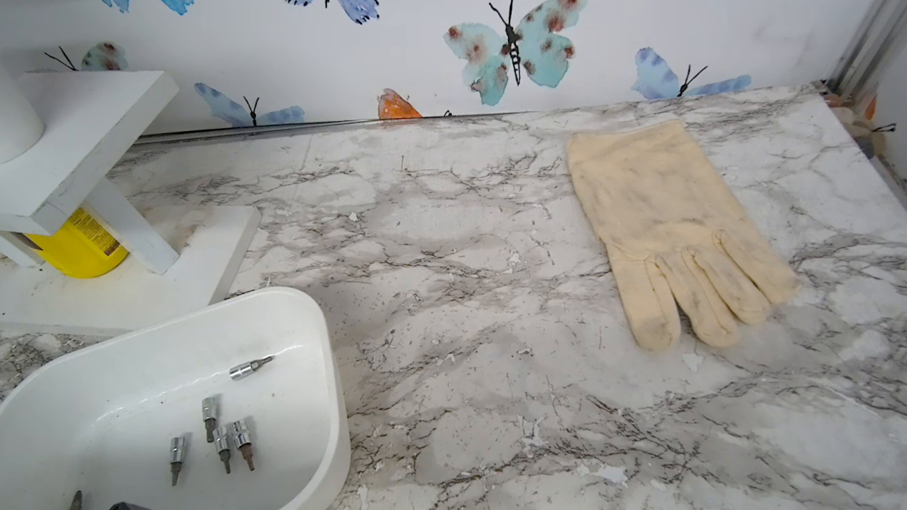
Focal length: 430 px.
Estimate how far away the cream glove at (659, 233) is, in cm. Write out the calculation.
Actual size ≈ 24.3 cm
Endpoints: (586, 134), (738, 338)
Size in the image = √((738 - 586)² + (338 - 134)²) = 254 px
Depth = focal length × actual size / size in the image = 430 × 24.3 / 254 = 41.1 cm
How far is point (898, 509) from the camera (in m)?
0.26
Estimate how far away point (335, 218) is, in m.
0.46
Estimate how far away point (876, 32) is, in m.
0.44
